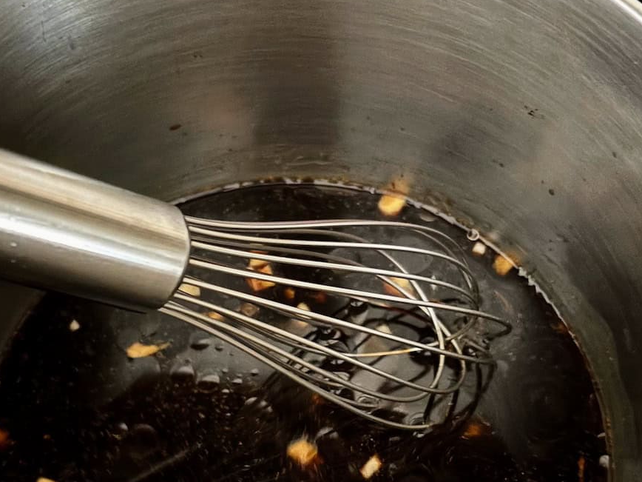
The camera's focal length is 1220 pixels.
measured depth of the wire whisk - 31.7 cm
